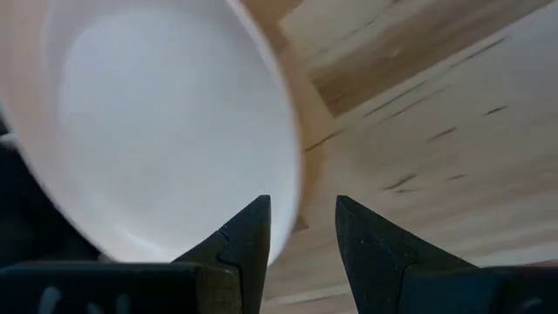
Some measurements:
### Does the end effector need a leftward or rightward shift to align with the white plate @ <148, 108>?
That's left.

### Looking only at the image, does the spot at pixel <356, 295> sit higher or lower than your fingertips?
The spot at pixel <356, 295> is lower in the image.

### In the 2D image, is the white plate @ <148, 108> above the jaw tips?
Yes.

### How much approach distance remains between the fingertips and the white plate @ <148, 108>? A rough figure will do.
6 centimetres from the fingertips.

